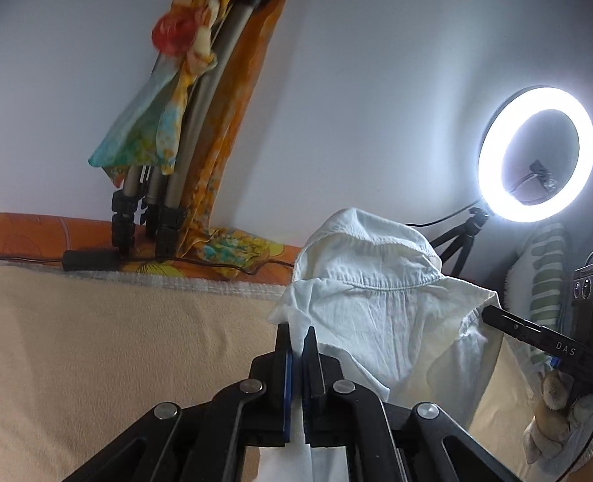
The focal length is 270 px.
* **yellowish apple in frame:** Nope
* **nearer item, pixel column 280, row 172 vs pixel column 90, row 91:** Pixel column 90, row 91
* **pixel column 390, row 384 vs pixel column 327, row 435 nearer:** Pixel column 327, row 435
